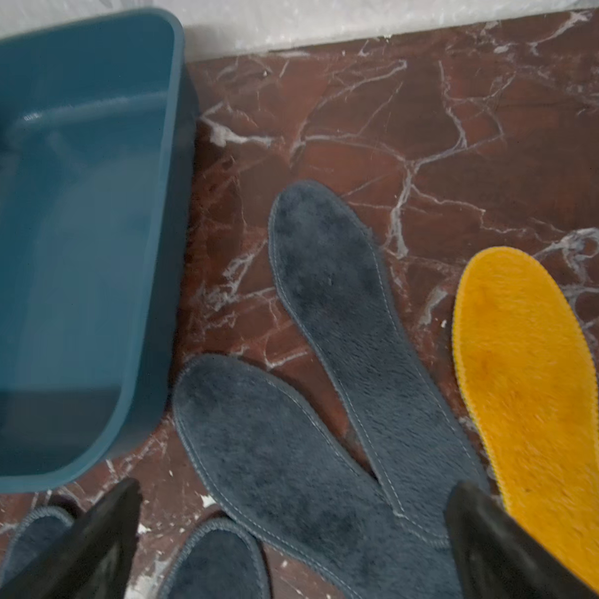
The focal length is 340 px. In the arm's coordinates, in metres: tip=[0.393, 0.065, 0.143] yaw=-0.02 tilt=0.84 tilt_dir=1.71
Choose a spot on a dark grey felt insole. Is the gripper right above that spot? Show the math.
Dark grey felt insole: pixel (284, 481)
Spot straight below the gripper: (327, 463)
Offset right in the image ≈ -0.027 m
Offset up in the image ≈ -0.011 m
Image right, in the arm's axes = (cos(yaw), sin(yaw)) = (cos(-0.02), sin(-0.02)) = (1.000, -0.020)
Image up, in the arm's axes = (-sin(yaw), cos(yaw)) = (0.020, 1.000)
Move = offset right × image right + offset up × image up = -0.027 × (1.000, -0.020) + (-0.011) × (0.020, 1.000) = (-0.027, -0.010) m
Target = tip + move = (0.393, 0.065) + (-0.027, -0.010) = (0.366, 0.055) m
Distance to move = √((-0.027)² + (-0.010)²) = 0.029 m
Lined up (within 0.02 m)? 0.029 ≥ 0.02, so no
